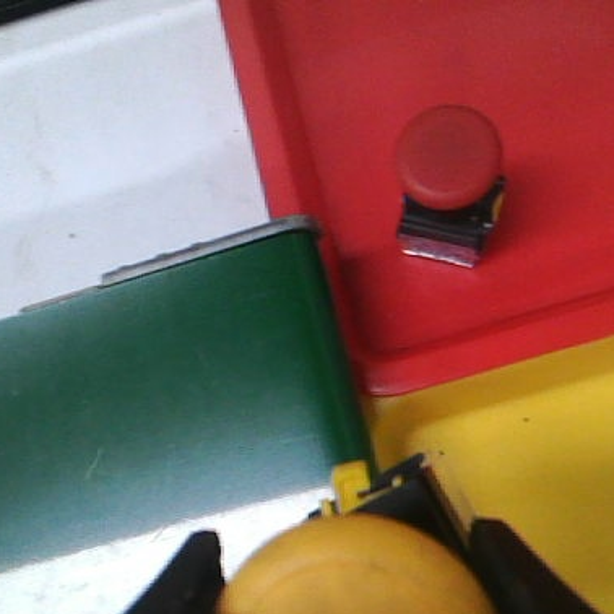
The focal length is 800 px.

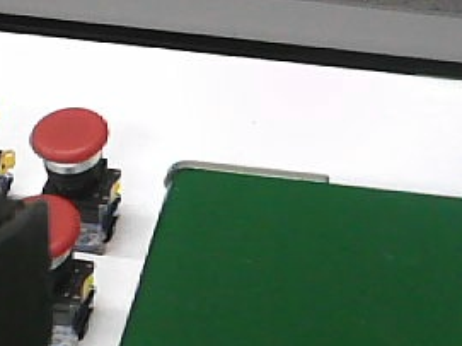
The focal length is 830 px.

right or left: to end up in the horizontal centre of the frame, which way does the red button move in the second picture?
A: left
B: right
B
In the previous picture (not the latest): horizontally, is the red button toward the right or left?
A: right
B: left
A
